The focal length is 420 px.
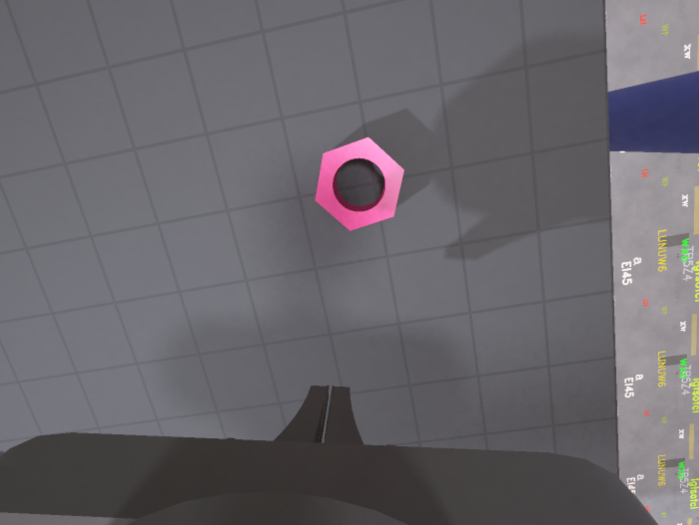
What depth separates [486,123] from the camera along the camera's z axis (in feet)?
0.568

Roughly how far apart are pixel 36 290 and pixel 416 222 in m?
0.185

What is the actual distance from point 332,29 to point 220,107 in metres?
0.055

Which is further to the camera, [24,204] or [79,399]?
[79,399]

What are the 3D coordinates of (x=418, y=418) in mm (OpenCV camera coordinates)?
(35, 79, 212)

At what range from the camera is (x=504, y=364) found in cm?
20.1

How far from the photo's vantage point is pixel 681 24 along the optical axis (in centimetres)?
84.8

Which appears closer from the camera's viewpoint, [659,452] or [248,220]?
[248,220]

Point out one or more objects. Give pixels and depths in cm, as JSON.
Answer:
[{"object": "nut", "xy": [343, 206], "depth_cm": 16.9}]

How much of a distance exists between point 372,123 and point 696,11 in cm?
105.1

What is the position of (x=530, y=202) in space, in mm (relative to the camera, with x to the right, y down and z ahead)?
(78, -26, 180)

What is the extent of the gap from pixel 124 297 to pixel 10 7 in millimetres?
127

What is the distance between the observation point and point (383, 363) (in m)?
0.205

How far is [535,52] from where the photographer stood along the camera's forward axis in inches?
6.50

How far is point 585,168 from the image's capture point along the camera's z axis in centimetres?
17.5

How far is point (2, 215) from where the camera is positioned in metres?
0.197

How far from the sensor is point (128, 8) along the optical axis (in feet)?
0.558

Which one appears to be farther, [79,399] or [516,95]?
[79,399]
